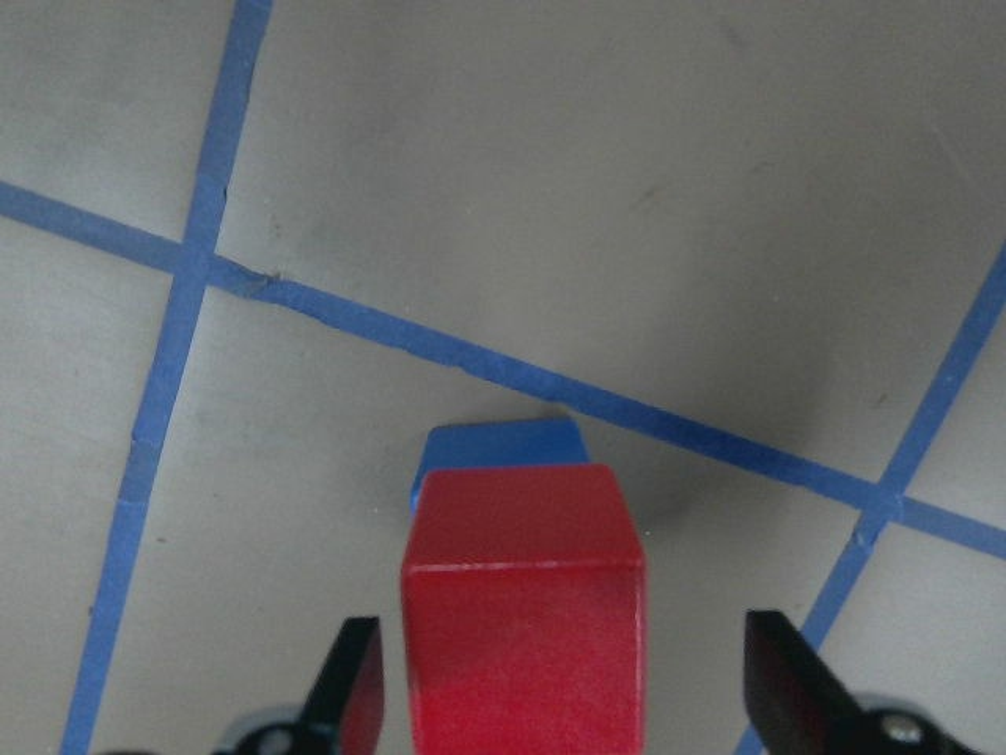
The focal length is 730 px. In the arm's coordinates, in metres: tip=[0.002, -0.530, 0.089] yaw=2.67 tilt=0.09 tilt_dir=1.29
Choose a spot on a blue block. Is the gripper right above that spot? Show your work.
Blue block: at (532, 441)
Where the gripper would land: (559, 640)
Gap right in the picture ≈ -0.002 m
Gap up in the picture ≈ 0.027 m
Picture right, in the arm's axes = (cos(yaw), sin(yaw)) = (cos(2.67), sin(2.67)) = (-0.891, 0.454)
Picture up, in the arm's axes = (-sin(yaw), cos(yaw)) = (-0.454, -0.891)
Move = gap right × picture right + gap up × picture up = -0.002 × (-0.891, 0.454) + 0.027 × (-0.454, -0.891) = (-0.010, -0.025) m
New position = tip + move = (0.002, -0.530) + (-0.010, -0.025) = (-0.008, -0.555) m
Length of the move = √((-0.010)² + (-0.025)²) = 0.027 m
Lined up (within 0.02 m)? 0.027 ≥ 0.02, so no
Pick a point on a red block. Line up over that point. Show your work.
Red block: at (525, 570)
Where the gripper would land: (559, 640)
Gap right in the picture ≈ -0.008 m
Gap up in the picture ≈ 0.024 m
Picture right, in the arm's axes = (cos(yaw), sin(yaw)) = (cos(2.67), sin(2.67)) = (-0.891, 0.454)
Picture up, in the arm's axes = (-sin(yaw), cos(yaw)) = (-0.454, -0.891)
Move = gap right × picture right + gap up × picture up = -0.008 × (-0.891, 0.454) + 0.024 × (-0.454, -0.891) = (-0.004, -0.025) m
New position = tip + move = (0.002, -0.530) + (-0.004, -0.025) = (-0.002, -0.555) m
Length of the move = √((-0.004)² + (-0.025)²) = 0.025 m
Already lined up (within 0.02 m)? 0.025 ≥ 0.02, so no
